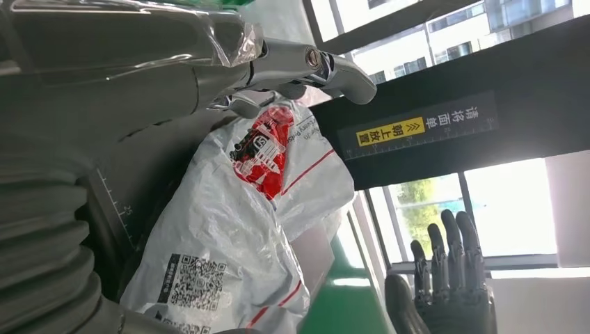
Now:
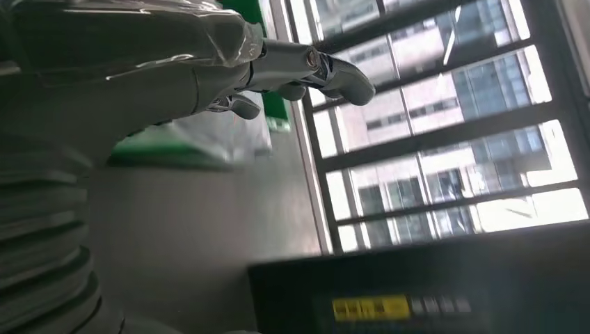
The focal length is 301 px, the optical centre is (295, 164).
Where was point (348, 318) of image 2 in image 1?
[370, 142]
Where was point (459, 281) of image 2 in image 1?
[469, 93]
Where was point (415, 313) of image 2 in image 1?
[429, 127]
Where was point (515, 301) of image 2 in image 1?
[518, 101]
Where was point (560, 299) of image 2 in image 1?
[558, 91]
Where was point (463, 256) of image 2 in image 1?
[474, 70]
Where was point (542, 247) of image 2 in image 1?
[549, 47]
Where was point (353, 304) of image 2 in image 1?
[374, 132]
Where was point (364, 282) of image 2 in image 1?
[384, 110]
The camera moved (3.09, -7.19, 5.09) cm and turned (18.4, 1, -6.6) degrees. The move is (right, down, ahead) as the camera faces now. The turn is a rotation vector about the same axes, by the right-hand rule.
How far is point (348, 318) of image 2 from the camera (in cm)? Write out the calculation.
Match in image 1: (370, 142)
Lens distortion: small
Without the rotation = (370, 142) rotated by (-18.4, -1, 6.6) degrees = (363, 249)
Disparity in y = 249 - 318 = -69 px
Pixels from centre = 249 - 164 = 85 px
Depth = (focal length × move down - pixels from centre × move ahead) / disparity = (301 × (-7.19) - 85 × 5.09) / (-69) = (-2164.19 - 432.65) / (-69) = -2596.84 / (-69) = 37.6 cm
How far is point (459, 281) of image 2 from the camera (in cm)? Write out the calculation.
Match in image 1: (469, 93)
Lens distortion: small
Without the rotation = (469, 93) rotated by (-18.4, -1, 6.6) degrees = (461, 211)
Disparity in y = 211 - 281 = -70 px
Pixels from centre = 211 - 164 = 47 px
Depth = (focal length × move down - pixels from centre × move ahead) / disparity = (301 × (-7.19) - 47 × 5.09) / (-70) = (-2164.19 - 239.23) / (-70) = -2403.42 / (-70) = 34.3 cm
